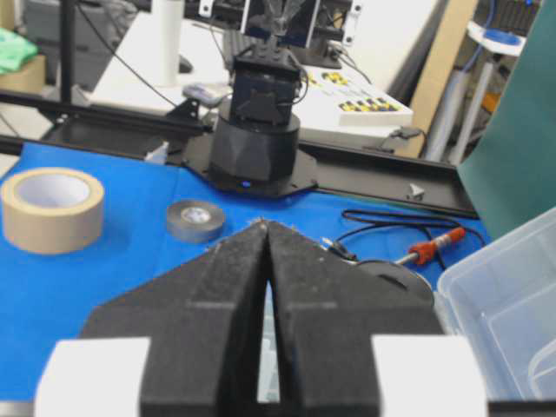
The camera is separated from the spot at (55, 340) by 499 millimeters.
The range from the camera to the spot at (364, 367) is 77 millimeters.
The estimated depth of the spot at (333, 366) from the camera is 77 millimeters.
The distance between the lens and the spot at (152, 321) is 86 millimeters.
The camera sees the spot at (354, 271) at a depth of 110 millimeters.
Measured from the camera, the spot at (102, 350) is 79 millimeters away.
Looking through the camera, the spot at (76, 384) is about 77 millimeters away.
